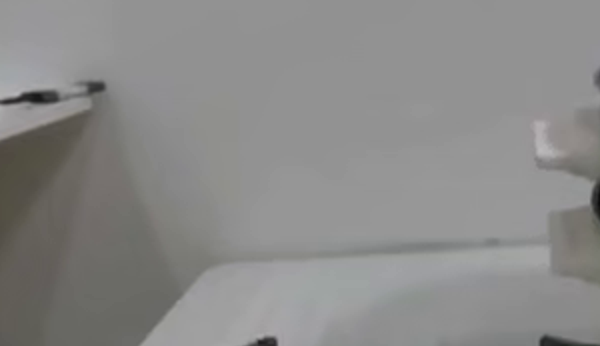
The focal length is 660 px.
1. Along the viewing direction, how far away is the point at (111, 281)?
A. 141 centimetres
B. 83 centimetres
B
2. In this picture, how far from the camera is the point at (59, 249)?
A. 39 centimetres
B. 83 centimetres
B
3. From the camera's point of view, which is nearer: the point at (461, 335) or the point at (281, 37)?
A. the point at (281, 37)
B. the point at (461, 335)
B
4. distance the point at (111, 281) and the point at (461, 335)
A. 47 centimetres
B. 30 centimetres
A
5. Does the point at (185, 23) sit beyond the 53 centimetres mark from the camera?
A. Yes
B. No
A
